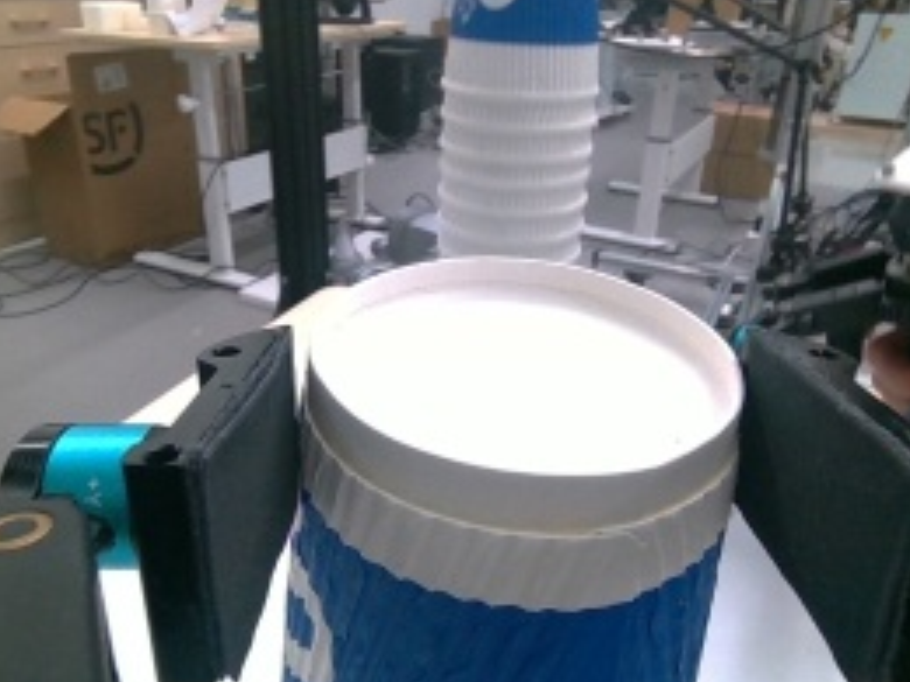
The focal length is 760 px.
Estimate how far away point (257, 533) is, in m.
0.085
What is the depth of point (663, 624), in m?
0.086
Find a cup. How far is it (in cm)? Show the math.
Location: (523, 389)
Endpoints: (301, 515), (719, 552)
Size in pixels = sqrt((719 - 301)^2 + (552 - 515)^2) = 420 px
Real size: about 5.1 cm
Depth = focal length * real size / size in pixels = 760 * 5.1 / 420 = 9.2 cm
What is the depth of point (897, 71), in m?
4.692
